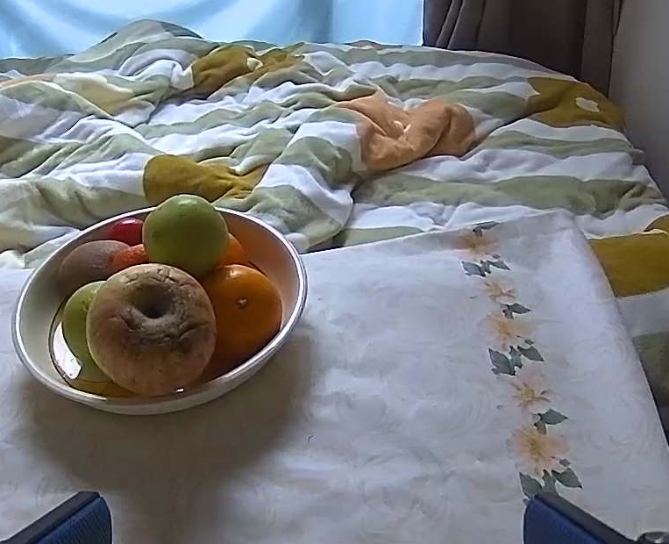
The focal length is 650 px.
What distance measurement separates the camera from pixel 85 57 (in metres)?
1.274

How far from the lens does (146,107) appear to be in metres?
1.137

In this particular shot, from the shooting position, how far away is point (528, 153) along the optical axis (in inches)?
38.77

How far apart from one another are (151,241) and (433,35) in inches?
51.58

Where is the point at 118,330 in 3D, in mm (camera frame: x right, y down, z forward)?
(-110, 28, 320)

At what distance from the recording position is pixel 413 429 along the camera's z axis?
37.3 cm

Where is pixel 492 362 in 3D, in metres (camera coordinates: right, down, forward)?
(0.103, 0.058, 0.415)

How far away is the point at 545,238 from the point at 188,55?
98.0cm

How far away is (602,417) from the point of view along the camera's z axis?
1.221 feet

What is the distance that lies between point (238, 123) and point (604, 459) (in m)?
0.874

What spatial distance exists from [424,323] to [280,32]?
132.0cm

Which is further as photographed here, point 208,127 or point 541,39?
point 541,39

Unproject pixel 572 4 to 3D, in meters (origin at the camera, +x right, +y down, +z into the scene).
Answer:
(0.553, -0.633, 1.368)

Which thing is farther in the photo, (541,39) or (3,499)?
(541,39)

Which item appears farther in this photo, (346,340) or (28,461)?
(346,340)

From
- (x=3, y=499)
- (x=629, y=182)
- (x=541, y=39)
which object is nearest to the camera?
(x=3, y=499)

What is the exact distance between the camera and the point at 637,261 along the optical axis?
2.125 feet

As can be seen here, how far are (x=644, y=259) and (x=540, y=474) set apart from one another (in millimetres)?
392

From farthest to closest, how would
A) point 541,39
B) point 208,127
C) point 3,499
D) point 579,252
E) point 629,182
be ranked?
point 541,39
point 208,127
point 629,182
point 579,252
point 3,499

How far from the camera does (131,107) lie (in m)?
1.121

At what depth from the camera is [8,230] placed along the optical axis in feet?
2.686

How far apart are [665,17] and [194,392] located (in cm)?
118.1

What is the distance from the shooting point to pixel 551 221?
519 millimetres
